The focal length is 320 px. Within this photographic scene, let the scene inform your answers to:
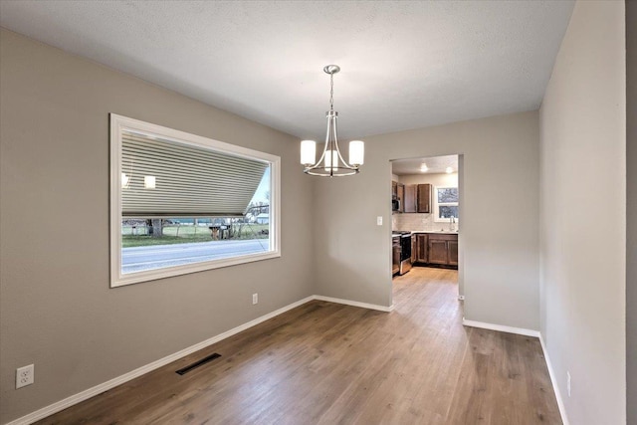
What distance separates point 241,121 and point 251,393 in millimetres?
2765

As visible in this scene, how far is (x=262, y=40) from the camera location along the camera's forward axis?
2.09m

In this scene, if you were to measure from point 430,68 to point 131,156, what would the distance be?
8.47ft

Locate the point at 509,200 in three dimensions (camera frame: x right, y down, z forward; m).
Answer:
(2.15, -0.13, 3.57)

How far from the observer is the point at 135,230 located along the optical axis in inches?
110

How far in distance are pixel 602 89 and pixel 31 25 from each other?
9.96 ft

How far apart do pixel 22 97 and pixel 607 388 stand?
343 cm

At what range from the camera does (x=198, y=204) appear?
136 inches

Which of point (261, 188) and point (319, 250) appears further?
point (319, 250)

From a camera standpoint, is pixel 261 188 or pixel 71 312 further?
pixel 261 188

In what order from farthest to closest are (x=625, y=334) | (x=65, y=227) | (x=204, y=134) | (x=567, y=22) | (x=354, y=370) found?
(x=204, y=134), (x=354, y=370), (x=65, y=227), (x=567, y=22), (x=625, y=334)

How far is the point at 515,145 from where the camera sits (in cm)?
353

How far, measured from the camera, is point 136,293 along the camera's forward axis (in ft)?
8.68

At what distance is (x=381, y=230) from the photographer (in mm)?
4418

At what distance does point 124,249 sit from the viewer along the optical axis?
2.67 meters

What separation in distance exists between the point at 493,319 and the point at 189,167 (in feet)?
12.4

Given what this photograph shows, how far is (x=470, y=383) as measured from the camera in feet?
8.19

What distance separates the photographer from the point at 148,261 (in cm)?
286

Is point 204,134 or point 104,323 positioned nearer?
point 104,323

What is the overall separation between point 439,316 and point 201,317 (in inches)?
116

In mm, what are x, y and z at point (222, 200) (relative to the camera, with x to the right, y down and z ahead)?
(-1131, -141, 3715)

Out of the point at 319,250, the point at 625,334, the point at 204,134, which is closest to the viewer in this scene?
the point at 625,334

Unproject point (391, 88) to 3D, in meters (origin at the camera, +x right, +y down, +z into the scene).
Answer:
(0.66, -1.12, 2.85)
